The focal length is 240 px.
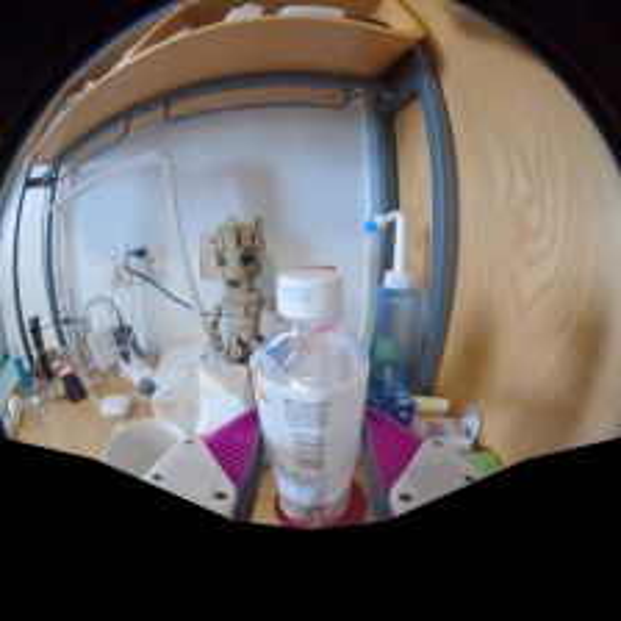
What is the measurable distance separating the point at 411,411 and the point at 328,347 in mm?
222

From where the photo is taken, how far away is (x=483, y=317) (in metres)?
0.218

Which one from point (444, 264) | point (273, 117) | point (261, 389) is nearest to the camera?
point (261, 389)

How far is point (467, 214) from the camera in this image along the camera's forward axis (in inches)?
8.80

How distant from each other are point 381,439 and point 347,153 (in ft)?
1.544

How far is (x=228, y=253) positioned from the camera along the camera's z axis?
0.271m

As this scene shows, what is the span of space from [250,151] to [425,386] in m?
0.495

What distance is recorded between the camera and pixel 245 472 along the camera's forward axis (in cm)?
7.6

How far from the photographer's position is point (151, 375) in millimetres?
321

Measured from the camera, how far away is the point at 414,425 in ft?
0.828

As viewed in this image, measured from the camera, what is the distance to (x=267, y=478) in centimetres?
20.0

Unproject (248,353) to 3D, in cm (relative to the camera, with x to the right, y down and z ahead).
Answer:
(-9.2, 6.4, 33.7)

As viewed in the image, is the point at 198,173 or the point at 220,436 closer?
the point at 220,436

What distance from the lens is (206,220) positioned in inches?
15.53

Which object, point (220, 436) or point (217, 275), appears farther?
point (217, 275)

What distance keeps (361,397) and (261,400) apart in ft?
0.142

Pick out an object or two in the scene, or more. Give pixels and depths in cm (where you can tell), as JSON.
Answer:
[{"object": "wooden shelf", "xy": [250, 51]}, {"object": "cluttered desk", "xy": [84, 425]}, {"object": "water bottle", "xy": [309, 395]}, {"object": "blue-topped bottle", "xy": [397, 306], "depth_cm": 29.1}, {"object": "wooden panel", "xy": [514, 250], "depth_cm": 16.5}]

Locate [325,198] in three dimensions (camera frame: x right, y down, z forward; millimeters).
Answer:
(25, -206, 417)
